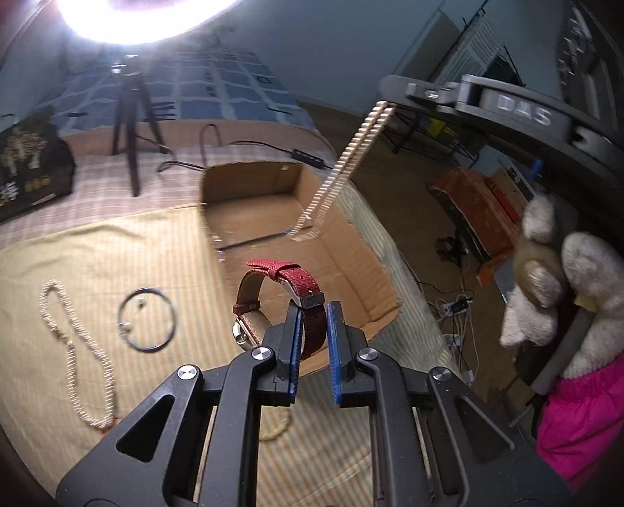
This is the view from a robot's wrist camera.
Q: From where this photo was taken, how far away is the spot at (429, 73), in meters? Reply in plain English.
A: From where the picture was taken, the spot at (429, 73) is about 1.648 m away.
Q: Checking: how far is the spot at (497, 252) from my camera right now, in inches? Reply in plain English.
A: In camera coordinates, the spot at (497, 252) has a depth of 47.3 in.
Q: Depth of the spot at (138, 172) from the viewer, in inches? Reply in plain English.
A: Along the camera's viewing axis, the spot at (138, 172) is 11.6 in out.
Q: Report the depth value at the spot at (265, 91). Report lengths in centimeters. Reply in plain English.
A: Measured from the camera, the spot at (265, 91) is 70.4 cm away.
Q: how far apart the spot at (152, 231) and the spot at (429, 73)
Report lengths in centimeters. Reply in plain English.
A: Measured in 3D, the distance from the spot at (152, 231) to the spot at (429, 73) is 251.0 cm.
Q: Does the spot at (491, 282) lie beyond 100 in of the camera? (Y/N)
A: N
